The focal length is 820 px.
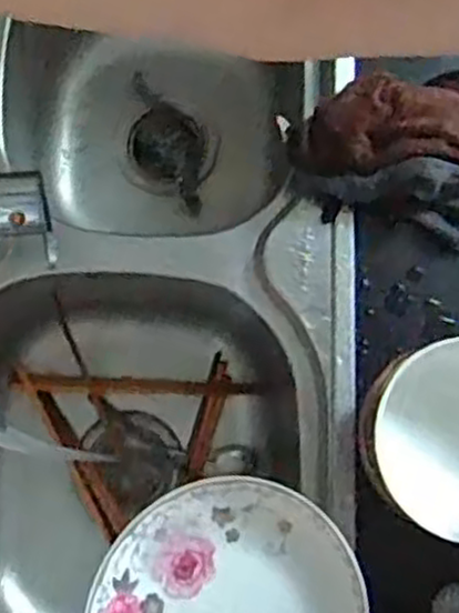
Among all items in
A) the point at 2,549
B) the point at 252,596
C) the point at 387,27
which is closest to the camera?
the point at 387,27

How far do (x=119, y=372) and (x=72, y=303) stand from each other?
3.48 inches

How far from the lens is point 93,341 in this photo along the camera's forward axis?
81.1 centimetres

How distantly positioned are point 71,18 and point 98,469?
1.698 feet

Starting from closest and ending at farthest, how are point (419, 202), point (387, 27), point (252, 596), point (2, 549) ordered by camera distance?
1. point (387, 27)
2. point (252, 596)
3. point (419, 202)
4. point (2, 549)

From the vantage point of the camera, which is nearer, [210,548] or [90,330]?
[210,548]

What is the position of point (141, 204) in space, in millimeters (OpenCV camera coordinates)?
(-91, -105, 832)

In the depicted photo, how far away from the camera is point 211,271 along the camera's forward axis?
0.656m

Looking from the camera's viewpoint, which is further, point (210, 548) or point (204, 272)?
point (204, 272)

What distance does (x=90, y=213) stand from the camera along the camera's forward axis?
2.692 ft

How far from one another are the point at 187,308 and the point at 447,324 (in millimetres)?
267

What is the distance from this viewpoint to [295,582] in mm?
506

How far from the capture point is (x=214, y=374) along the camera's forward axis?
835 millimetres

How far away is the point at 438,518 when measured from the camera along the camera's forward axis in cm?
53.2

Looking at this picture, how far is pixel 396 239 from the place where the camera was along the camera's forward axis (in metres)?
0.655

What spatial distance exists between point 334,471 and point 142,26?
39.1 centimetres

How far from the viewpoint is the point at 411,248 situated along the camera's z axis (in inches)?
25.84

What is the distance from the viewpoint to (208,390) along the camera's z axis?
0.836 meters

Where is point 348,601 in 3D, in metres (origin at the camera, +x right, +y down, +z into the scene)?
(0.067, 0.167, 0.477)

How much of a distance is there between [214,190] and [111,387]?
0.227 m

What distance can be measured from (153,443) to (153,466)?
2.4cm

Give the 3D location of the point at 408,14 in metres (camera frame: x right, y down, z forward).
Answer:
(0.069, -0.112, 0.311)

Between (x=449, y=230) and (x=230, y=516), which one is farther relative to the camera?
(x=449, y=230)
